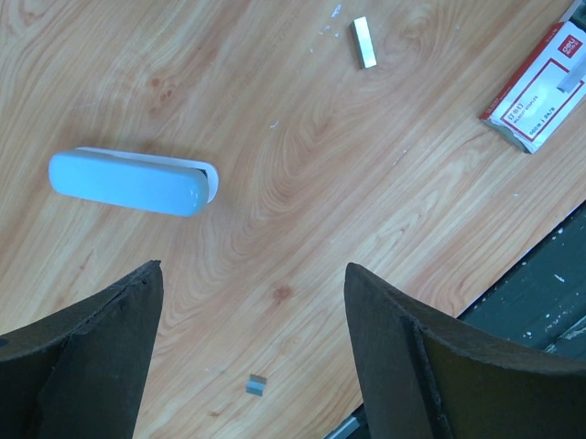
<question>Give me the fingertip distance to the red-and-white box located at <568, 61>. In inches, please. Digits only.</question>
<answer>9.3</answer>
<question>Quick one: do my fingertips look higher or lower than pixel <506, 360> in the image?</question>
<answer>higher</answer>
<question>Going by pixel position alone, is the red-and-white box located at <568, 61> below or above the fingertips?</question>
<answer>above</answer>
